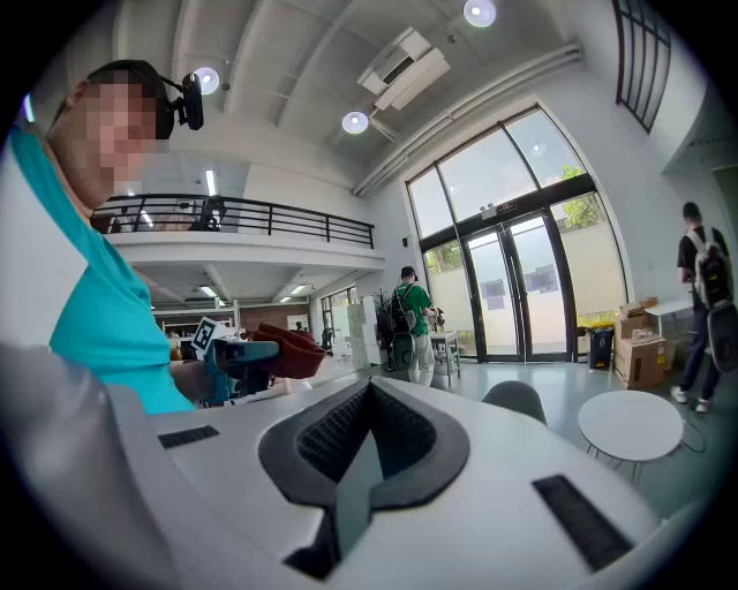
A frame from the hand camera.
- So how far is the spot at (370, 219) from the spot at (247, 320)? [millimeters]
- 6055 millimeters
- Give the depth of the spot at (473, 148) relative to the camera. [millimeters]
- 2744 millimeters
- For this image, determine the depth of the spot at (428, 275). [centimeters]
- 383 centimeters
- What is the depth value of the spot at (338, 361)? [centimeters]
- 543 centimeters
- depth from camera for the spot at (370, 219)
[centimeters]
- 478 centimeters
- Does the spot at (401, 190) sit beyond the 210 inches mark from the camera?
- no
